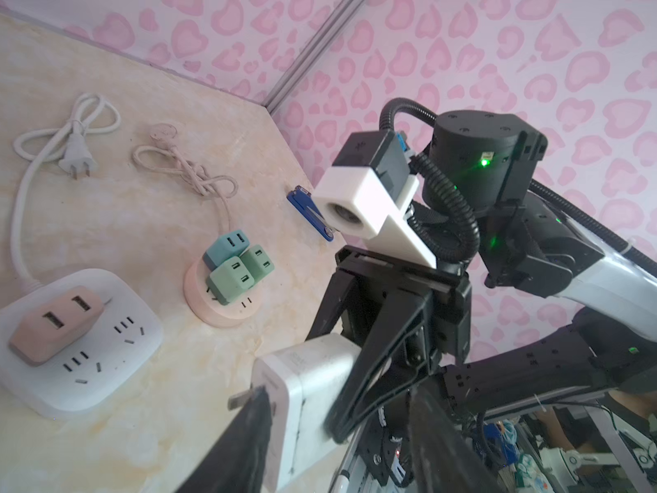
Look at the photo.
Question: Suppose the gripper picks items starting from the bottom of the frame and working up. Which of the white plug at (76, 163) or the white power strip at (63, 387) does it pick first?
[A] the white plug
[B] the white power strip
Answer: B

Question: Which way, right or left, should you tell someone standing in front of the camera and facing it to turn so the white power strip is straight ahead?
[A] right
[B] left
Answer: A

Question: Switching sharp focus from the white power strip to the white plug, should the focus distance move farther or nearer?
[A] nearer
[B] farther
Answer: B

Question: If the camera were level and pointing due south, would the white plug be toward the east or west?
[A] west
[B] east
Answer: B

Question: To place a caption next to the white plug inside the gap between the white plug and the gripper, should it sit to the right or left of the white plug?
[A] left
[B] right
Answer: B

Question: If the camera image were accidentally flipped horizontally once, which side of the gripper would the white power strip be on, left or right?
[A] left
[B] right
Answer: B

